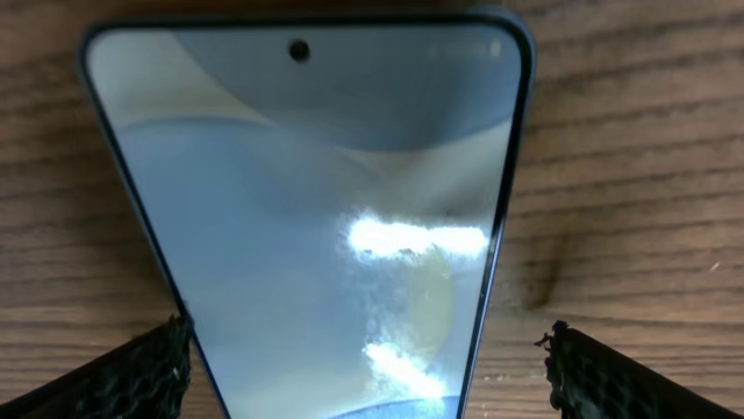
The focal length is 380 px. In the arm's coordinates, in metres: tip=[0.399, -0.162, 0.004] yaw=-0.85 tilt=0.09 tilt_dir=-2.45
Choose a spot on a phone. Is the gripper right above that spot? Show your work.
Phone: pixel (314, 133)
Spot straight below the gripper: (369, 337)
Gap right in the picture ≈ -0.010 m
Gap up in the picture ≈ 0.054 m
Picture right, in the arm's axes = (cos(yaw), sin(yaw)) = (cos(-0.85), sin(-0.85)) = (0.660, -0.751)
Picture up, in the arm's axes = (-sin(yaw), cos(yaw)) = (0.751, 0.660)
Move = gap right × picture right + gap up × picture up = -0.010 × (0.660, -0.751) + 0.054 × (0.751, 0.660) = (0.034, 0.043) m
Target = tip + move = (0.399, -0.162) + (0.034, 0.043) = (0.433, -0.119) m
Distance to move = √(0.034² + 0.043²) = 0.055 m
Lined up (within 0.02 m)? 0.055 ≥ 0.02, so no
